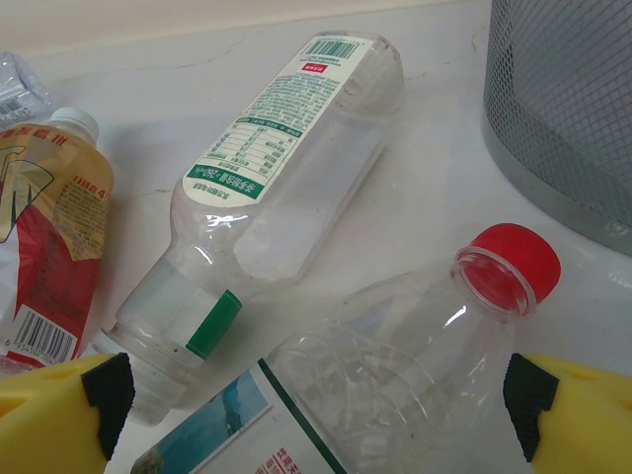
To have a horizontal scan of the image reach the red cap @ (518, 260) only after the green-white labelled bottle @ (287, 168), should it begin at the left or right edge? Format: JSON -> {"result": "left"}
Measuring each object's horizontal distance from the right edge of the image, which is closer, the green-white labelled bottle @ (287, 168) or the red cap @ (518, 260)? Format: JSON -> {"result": "the red cap"}
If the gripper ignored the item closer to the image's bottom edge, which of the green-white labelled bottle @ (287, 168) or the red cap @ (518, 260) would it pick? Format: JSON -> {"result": "the green-white labelled bottle"}
